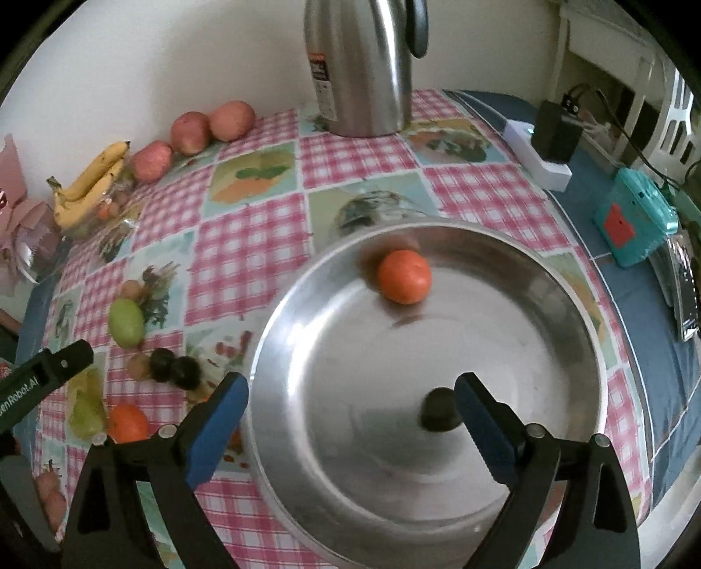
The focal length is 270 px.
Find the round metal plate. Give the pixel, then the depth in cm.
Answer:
[438, 460], 14.0 cm

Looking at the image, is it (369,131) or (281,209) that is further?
(369,131)

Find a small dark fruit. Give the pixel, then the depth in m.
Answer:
(439, 409), 0.136 m

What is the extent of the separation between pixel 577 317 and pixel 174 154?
0.566m

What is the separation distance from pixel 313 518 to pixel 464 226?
211 mm

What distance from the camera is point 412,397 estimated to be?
0.160 metres

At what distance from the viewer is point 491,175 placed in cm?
23.7

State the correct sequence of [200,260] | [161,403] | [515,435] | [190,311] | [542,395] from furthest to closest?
[200,260] → [190,311] → [161,403] → [542,395] → [515,435]

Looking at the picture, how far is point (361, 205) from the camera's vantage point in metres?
0.234

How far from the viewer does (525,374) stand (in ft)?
0.500

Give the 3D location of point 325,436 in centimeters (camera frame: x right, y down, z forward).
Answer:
(-1.5, 8.5, 15.3)

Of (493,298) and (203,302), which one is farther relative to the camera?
(203,302)

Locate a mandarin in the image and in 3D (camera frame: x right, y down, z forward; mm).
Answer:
(404, 276), at (35, -15, 166)

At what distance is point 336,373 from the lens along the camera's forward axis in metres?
0.172

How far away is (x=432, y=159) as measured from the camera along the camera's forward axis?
25.5 centimetres

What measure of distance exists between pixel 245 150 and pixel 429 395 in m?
0.367

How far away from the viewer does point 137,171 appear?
29.9 centimetres

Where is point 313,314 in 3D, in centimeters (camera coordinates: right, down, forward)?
(-2.4, 0.9, 18.1)

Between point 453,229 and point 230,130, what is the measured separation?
14.04 inches

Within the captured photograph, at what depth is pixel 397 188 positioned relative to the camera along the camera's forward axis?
0.784 ft
